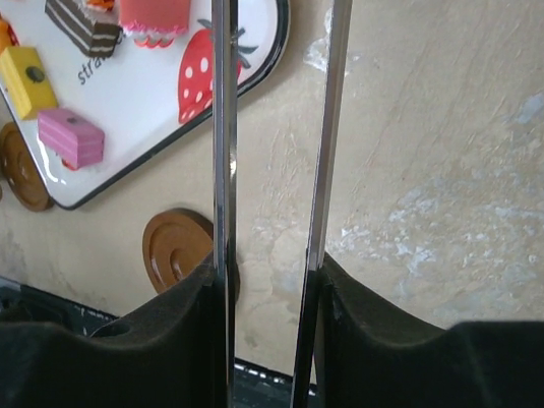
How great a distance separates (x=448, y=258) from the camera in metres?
0.23

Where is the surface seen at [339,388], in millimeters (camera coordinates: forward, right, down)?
(73, 12, 34)

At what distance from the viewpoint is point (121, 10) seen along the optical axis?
0.26 metres

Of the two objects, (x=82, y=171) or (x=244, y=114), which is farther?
(x=82, y=171)

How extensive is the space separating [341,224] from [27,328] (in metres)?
0.24

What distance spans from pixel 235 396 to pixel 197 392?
33.3cm

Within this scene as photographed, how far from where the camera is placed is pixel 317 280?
0.360 feet

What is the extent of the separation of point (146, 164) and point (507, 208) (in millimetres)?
283

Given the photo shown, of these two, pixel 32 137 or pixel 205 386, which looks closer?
pixel 205 386

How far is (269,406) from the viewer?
0.35 metres

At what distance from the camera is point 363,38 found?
22.5cm

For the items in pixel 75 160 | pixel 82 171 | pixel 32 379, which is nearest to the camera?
pixel 32 379

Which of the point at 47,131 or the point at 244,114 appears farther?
the point at 47,131

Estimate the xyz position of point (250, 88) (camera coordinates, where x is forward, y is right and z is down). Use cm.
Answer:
(25.7, -1.4, -7.4)

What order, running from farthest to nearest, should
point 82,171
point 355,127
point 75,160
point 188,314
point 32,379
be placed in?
point 82,171
point 75,160
point 355,127
point 188,314
point 32,379

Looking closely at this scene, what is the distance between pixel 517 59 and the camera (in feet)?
0.62

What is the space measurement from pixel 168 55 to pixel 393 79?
175mm

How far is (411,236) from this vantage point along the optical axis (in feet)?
0.79

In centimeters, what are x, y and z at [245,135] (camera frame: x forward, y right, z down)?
(29.0, -1.9, -4.9)

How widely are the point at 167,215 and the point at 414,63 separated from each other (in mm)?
228

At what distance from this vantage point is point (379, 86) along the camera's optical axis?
0.23 meters

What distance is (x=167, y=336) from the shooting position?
6.6 centimetres

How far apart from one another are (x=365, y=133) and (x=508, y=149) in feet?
0.25
